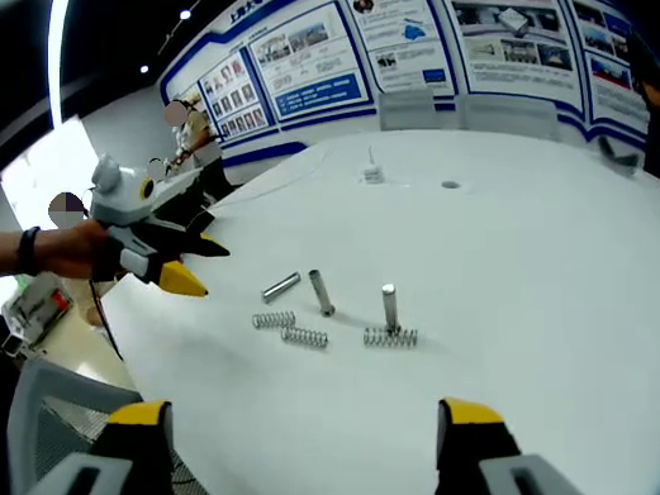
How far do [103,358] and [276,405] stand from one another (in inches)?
89.26

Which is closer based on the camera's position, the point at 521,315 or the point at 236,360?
the point at 521,315

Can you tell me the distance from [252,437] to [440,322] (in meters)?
0.211

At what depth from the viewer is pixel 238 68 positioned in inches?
98.21

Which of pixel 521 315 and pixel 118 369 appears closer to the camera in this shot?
pixel 521 315

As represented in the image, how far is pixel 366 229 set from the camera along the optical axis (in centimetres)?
42.8

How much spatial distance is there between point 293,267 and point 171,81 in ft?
15.201

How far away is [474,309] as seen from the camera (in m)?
0.244

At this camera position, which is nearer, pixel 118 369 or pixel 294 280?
pixel 294 280

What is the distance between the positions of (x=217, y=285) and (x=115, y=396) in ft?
0.798

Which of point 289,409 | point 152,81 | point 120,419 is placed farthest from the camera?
point 152,81

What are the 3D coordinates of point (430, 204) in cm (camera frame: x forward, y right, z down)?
(44.6, 17.7, -7.9)

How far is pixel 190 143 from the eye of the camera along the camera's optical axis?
1.954 meters

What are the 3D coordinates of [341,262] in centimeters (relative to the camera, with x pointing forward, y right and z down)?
(37.0, 1.6, 2.1)

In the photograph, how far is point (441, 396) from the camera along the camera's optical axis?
0.593 feet

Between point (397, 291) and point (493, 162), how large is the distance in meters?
0.506

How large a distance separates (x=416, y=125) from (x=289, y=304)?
1.879 meters

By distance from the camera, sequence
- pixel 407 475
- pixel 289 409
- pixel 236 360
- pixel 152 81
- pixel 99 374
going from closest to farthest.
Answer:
pixel 407 475 → pixel 289 409 → pixel 236 360 → pixel 99 374 → pixel 152 81

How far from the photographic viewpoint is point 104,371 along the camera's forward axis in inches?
51.30

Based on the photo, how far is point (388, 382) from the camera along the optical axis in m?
0.206

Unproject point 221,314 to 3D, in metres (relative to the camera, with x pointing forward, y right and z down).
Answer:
(0.342, -0.152, 0.092)

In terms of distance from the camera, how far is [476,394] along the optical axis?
171 millimetres

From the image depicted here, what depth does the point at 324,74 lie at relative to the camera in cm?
211.7
